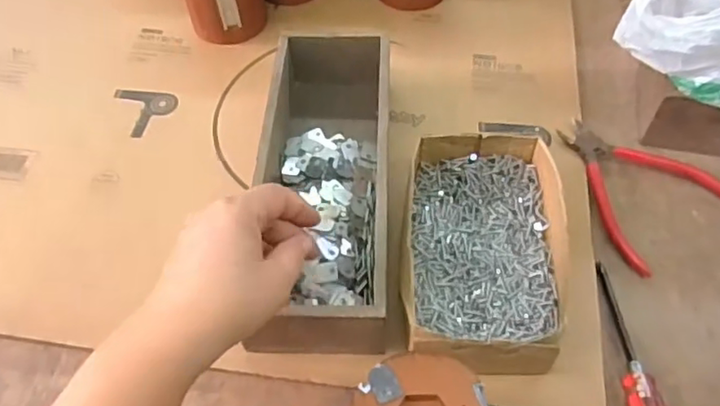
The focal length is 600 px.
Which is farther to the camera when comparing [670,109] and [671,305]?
[670,109]

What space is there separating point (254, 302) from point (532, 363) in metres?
0.191

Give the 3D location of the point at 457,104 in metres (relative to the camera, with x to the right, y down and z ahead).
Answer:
(0.093, -0.093, 0.576)

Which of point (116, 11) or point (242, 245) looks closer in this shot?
point (242, 245)

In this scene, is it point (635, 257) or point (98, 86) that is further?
point (98, 86)

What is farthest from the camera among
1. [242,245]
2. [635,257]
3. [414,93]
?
[414,93]

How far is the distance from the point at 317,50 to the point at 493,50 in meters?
0.188

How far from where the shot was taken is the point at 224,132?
22.06 inches

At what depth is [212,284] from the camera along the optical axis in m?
0.288

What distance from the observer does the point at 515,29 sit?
64.4 cm

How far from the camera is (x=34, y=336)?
45.6 cm

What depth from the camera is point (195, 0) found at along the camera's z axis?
597mm

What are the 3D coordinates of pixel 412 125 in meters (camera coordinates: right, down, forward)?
(0.049, -0.071, 0.560)

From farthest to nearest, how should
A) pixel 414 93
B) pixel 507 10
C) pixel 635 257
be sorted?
pixel 507 10
pixel 414 93
pixel 635 257

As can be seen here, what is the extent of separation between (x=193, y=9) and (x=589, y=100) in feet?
1.329

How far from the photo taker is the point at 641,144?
0.552 meters

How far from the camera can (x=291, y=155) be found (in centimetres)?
52.4

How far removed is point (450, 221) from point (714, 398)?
8.57 inches

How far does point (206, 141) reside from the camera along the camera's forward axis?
55.6cm

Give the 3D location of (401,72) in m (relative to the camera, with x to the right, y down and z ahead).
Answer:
(0.041, -0.129, 0.596)

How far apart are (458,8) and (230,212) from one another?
45.5 centimetres

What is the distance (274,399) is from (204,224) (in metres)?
0.183

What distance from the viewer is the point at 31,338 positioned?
1.492ft
